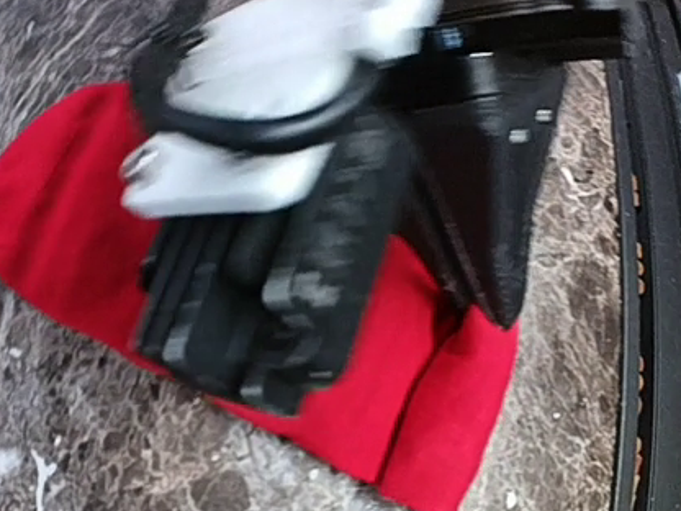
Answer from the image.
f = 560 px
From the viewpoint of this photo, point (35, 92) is 18 centimeters away.
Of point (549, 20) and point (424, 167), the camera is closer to point (549, 20).
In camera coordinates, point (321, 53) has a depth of 8 centimeters.
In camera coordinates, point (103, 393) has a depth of 14 centimeters.
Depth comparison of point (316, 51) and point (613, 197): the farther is point (613, 197).
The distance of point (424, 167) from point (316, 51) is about 5 centimeters.
